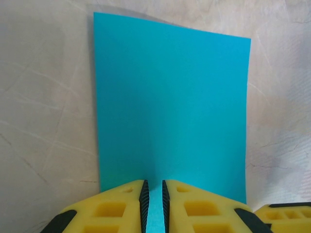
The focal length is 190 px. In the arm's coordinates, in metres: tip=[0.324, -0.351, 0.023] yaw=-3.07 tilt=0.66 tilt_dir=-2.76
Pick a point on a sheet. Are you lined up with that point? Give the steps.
Sheet: pixel (172, 106)
Going straight down, the gripper lands at: (152, 186)
Error right in the image ≈ 0.013 m
Error up in the image ≈ 0.039 m
Image right, in the arm's axes = (cos(yaw), sin(yaw)) = (cos(-3.07), sin(-3.07)) = (-0.997, -0.072)
Image up, in the arm's axes = (-sin(yaw), cos(yaw)) = (0.072, -0.997)
Move = error right × image right + error up × image up = 0.013 × (-0.997, -0.072) + 0.039 × (0.072, -0.997) = (-0.010, -0.040) m
Target = tip + move = (0.324, -0.351) + (-0.010, -0.040) = (0.314, -0.391) m
Length of the move = √((-0.010)² + (-0.040)²) = 0.041 m
Lined up (within 0.02 m)? 0.041 ≥ 0.02, so no
